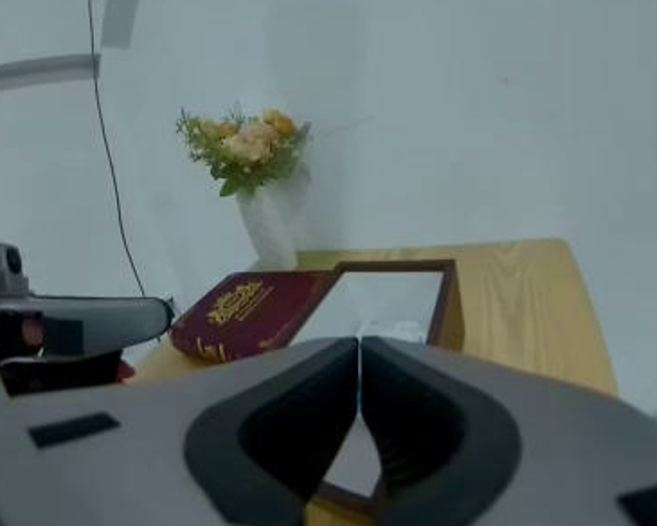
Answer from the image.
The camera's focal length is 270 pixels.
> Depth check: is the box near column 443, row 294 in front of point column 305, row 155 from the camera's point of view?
Yes
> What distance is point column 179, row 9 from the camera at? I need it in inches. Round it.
18 in.
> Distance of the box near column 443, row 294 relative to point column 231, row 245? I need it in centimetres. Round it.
The distance is about 59 cm.
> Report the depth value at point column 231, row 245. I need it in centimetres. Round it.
About 69 cm.
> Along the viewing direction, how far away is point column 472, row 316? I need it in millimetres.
283 mm from the camera.
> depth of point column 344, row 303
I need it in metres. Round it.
0.29 m, roughly.
